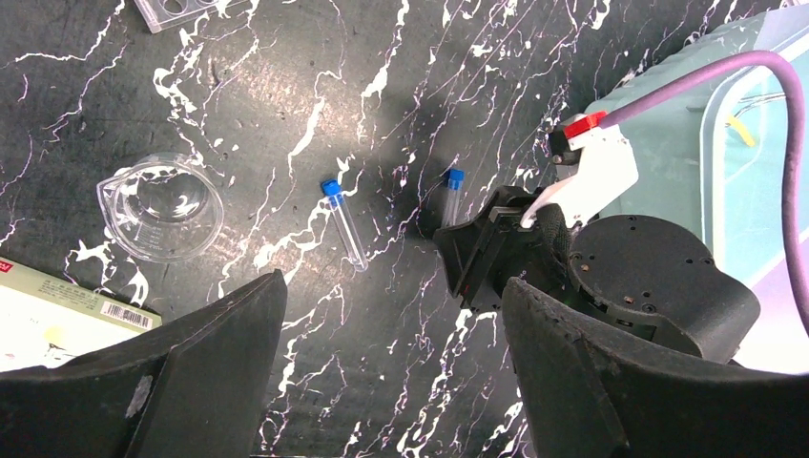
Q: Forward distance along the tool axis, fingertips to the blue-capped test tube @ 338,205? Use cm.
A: ~15 cm
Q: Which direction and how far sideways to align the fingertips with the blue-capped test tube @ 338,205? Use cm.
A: left by 5 cm
